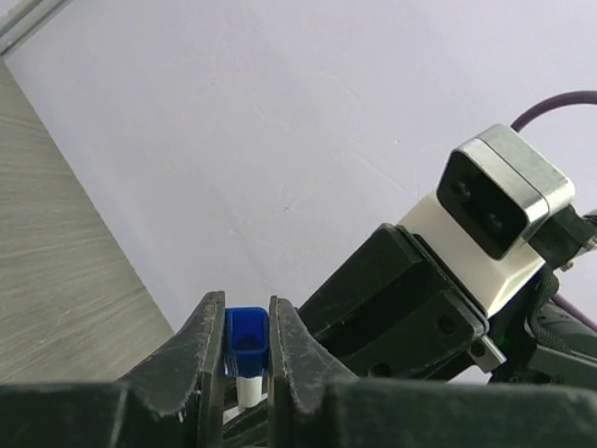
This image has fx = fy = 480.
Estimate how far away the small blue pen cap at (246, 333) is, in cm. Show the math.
True span ≈ 1.9 cm
Edges: (246, 307), (246, 377)
Apparent span = 377 - 307 = 70 px
Depth = focal length * true span / apparent span = 480 * 1.9 / 70 = 13.0 cm
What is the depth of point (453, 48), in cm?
60.9
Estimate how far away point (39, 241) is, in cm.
49.7
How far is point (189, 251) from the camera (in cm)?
69.5
